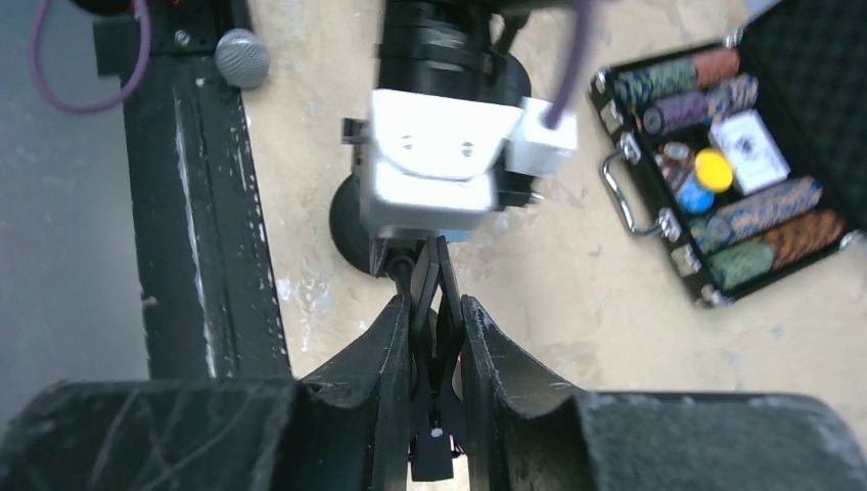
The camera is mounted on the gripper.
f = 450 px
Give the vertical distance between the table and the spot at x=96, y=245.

0.0 cm

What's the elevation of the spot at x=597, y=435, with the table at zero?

39.6 cm

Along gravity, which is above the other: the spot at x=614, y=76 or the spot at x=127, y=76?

the spot at x=614, y=76

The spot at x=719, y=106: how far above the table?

4.1 cm

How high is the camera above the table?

43.2 cm

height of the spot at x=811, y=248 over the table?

4.1 cm

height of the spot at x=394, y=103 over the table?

30.3 cm

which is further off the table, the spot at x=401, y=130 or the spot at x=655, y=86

the spot at x=401, y=130

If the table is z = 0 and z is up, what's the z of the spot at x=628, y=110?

4.0 cm

